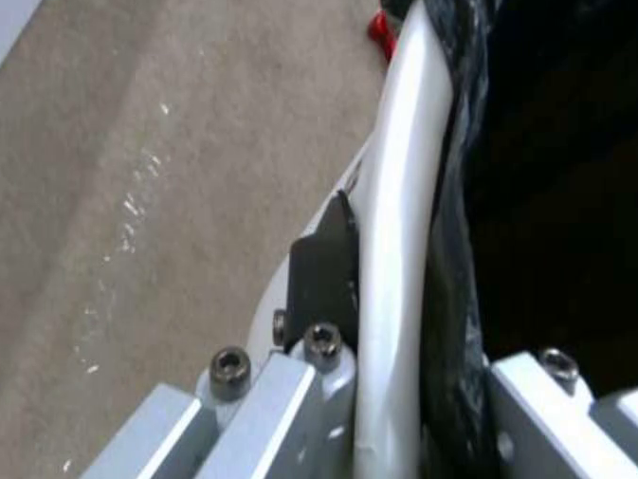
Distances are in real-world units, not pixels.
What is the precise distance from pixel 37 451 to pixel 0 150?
0.913 feet

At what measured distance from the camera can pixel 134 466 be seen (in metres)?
0.073

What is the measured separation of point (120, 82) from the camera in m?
0.656

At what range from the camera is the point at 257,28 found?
31.80 inches

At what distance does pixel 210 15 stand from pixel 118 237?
13.81 inches

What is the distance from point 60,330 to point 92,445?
103 mm

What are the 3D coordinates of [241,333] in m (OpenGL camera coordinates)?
(-0.099, -0.090, -0.594)

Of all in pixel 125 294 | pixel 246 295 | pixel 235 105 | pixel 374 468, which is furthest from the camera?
pixel 235 105

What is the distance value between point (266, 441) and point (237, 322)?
53.5 cm

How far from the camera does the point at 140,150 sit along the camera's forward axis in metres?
0.633

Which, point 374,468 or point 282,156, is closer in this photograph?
point 374,468

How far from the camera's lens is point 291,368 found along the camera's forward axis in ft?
0.290

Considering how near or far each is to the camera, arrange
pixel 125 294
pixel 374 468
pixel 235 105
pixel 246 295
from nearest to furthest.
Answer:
pixel 374 468
pixel 125 294
pixel 246 295
pixel 235 105

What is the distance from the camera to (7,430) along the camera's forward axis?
459 millimetres

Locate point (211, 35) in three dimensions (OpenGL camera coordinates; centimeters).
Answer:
(-17.7, 25.3, -75.9)

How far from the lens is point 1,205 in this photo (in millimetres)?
533

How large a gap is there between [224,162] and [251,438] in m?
0.628

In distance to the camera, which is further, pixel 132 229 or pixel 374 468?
pixel 132 229

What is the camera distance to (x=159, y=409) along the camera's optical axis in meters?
0.084

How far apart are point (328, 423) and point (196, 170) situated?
1.964 ft

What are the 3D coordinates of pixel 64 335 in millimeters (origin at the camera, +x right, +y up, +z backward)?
(-283, -80, -512)

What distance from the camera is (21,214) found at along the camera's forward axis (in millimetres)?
539

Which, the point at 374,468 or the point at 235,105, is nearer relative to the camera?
the point at 374,468
